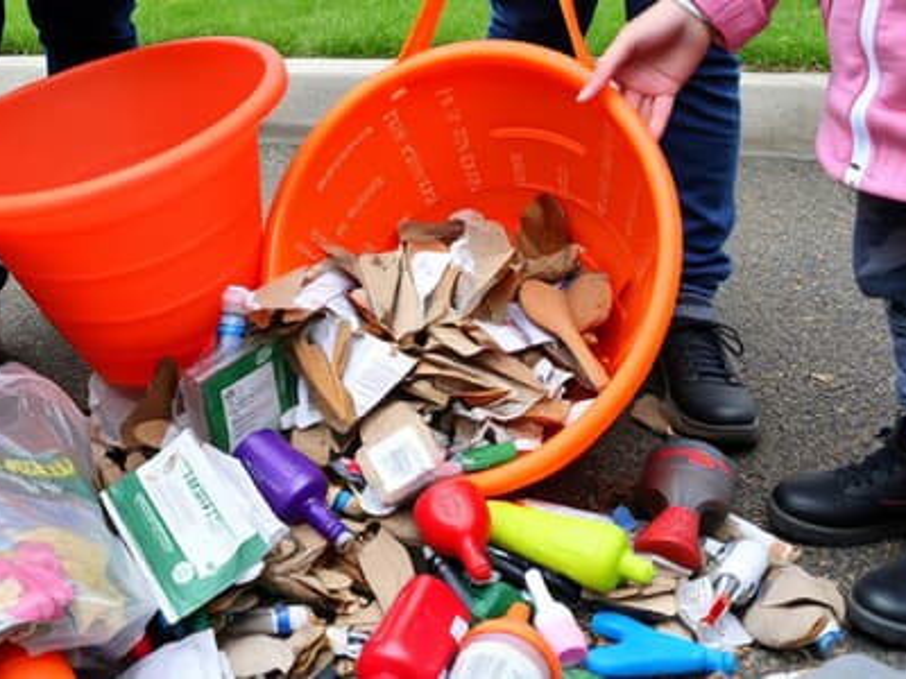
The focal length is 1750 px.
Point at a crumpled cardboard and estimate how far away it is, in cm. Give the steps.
Pixel: (793, 607)
Opposite edges: (746, 625), (839, 591)
Apparent size = √((839 - 746)² + (625 - 591)²) = 99 px
True size ≈ 8.8 cm
Depth = focal length × true size / apparent size = 1750 × 8.8 / 99 = 155.6 cm
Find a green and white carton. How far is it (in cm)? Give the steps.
Pixel: (191, 523)
Opposite edges: (157, 456), (225, 589)
Apparent size = √((225 - 157)² + (589 - 456)²) = 149 px
True size ≈ 13.5 cm
Depth = focal length × true size / apparent size = 1750 × 13.5 / 149 = 158.6 cm
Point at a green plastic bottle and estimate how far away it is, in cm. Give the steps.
Pixel: (569, 546)
Opposite edges: (490, 519), (655, 573)
Apparent size = √((655 - 490)² + (573 - 519)²) = 174 px
True size ≈ 15.7 cm
Depth = focal length × true size / apparent size = 1750 × 15.7 / 174 = 157.9 cm
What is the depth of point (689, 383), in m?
1.907
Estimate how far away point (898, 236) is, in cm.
161.5
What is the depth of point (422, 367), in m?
1.767
